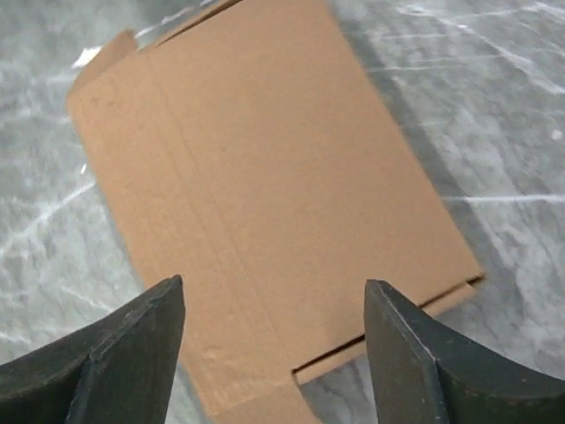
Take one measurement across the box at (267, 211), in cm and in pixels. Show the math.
True size ≈ 18.0 cm
Opposite edges: (165, 35), (352, 357)
Size in pixels = √((352 - 165)² + (357 - 35)²) = 372 px
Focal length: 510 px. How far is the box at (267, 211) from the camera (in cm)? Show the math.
Distance = focal length × true size / size in pixels = 510 × 18.0 / 372 = 24.7 cm
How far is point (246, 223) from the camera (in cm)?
23.4
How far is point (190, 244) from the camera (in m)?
0.24
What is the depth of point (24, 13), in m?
0.34
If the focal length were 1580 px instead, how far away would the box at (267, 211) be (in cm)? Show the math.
Distance = focal length × true size / size in pixels = 1580 × 18.0 / 372 = 76.5 cm
